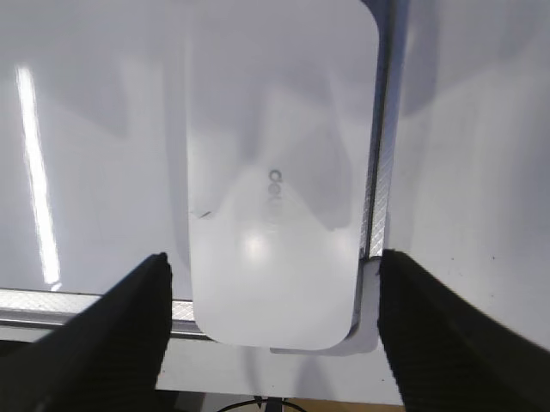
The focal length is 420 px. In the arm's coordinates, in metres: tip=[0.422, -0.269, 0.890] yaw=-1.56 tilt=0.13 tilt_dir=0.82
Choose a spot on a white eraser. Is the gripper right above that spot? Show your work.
White eraser: at (277, 167)
Spot straight below the gripper: (278, 235)
Error right in the image ≈ -0.001 m
Error up in the image ≈ 0.024 m
Image right, in the arm's axes = (cos(yaw), sin(yaw)) = (cos(-1.56), sin(-1.56)) = (0.011, -1.000)
Image up, in the arm's axes = (-sin(yaw), cos(yaw)) = (1.000, 0.011)
Move = error right · image right + error up · image up = -0.001 · (0.011, -1.000) + 0.024 · (1.000, 0.011) = (0.024, 0.001) m
Goal = tip + move = (0.422, -0.269) + (0.024, 0.001) = (0.446, -0.268) m
Length of the move = √(0.024² + 0.001²) = 0.024 m
Lined up (within 0.02 m)? 0.024 ≥ 0.02, so no
